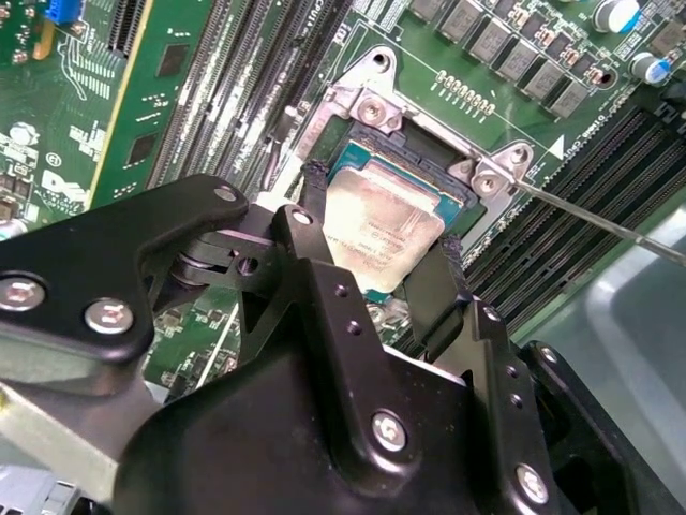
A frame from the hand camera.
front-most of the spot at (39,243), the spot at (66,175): the spot at (39,243)
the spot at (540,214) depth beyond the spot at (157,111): 27 millimetres
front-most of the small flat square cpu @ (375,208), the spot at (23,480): the small flat square cpu @ (375,208)
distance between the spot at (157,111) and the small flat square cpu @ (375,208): 73 millimetres
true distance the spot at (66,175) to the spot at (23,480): 167 millimetres
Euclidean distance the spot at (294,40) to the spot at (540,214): 102 millimetres
